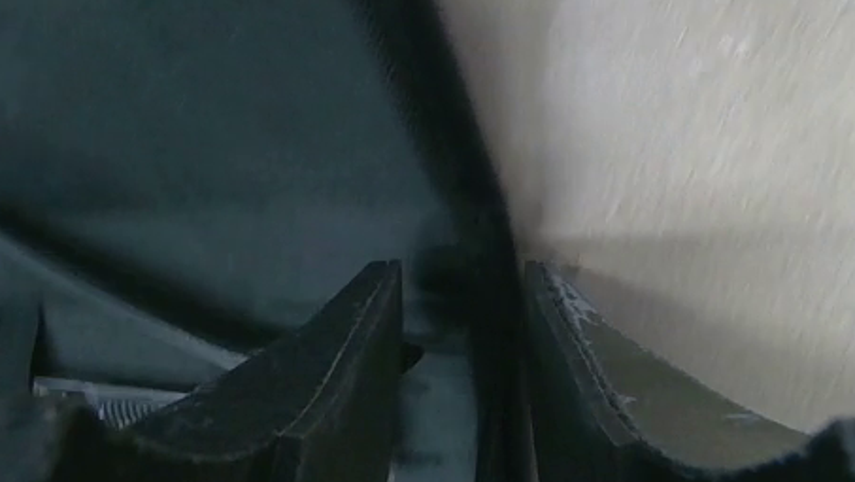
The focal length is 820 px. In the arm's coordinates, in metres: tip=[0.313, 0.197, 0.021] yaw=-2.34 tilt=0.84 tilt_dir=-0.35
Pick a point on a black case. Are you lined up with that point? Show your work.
Black case: pixel (57, 76)
Where the gripper would land if it went straight down: (468, 284)
Error right in the picture ≈ -0.080 m
Error up in the picture ≈ 0.038 m
Picture right, in the arm's axes = (cos(yaw), sin(yaw)) = (cos(-2.34), sin(-2.34)) = (-0.696, -0.718)
Picture up, in the arm's axes = (-sin(yaw), cos(yaw)) = (0.718, -0.696)
Move = error right × picture right + error up × picture up = -0.080 × (-0.696, -0.718) + 0.038 × (0.718, -0.696) = (0.083, 0.031) m
Goal = tip + move = (0.313, 0.197) + (0.083, 0.031) = (0.396, 0.228) m
Distance to move = √(0.083² + 0.031²) = 0.089 m
Lined up (within 0.02 m)? 0.089 ≥ 0.02, so no
